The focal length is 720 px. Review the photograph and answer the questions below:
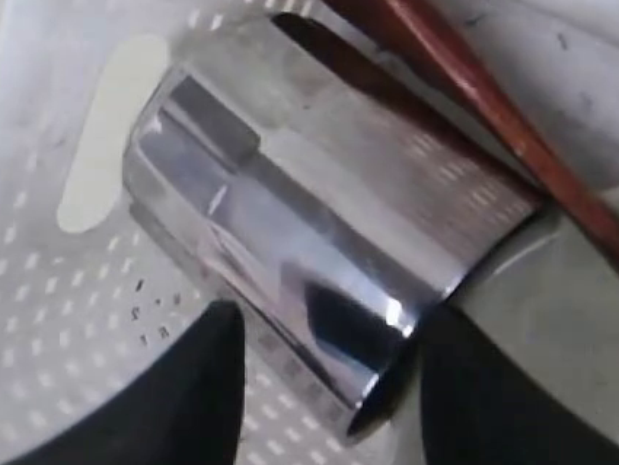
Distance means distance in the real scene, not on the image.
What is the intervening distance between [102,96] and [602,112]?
16.7 cm

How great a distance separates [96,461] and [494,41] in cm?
14.0

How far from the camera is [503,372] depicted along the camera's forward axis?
0.308 feet

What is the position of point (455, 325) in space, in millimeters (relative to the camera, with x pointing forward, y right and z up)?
(109, 22, -14)

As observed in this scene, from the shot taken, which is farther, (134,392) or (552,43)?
(552,43)

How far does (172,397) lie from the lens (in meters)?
0.09

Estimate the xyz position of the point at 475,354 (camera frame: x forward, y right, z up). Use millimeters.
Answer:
(98, 22, -16)

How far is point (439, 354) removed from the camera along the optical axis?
106 mm

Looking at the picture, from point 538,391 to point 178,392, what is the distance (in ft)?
0.14

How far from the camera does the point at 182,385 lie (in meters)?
0.09

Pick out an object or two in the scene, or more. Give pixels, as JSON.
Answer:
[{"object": "cup", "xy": [286, 204]}, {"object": "reddish-brown wooden spoon", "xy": [506, 130]}]

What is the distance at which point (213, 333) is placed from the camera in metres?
0.10

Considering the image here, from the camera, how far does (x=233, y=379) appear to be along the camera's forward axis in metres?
0.11

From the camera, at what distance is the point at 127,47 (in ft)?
0.79

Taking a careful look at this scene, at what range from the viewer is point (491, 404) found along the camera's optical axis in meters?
0.09
